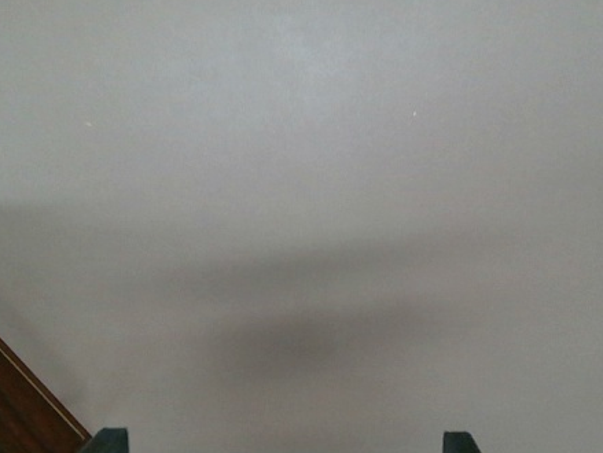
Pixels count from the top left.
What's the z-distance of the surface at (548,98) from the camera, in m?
0.555 m

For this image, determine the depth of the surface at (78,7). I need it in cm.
54.5 cm

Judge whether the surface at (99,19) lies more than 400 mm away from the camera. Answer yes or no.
yes

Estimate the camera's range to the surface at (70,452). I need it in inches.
23.3 in

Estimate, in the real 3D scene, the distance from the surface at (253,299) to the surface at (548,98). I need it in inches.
15.3 in

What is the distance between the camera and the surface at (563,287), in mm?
598 mm

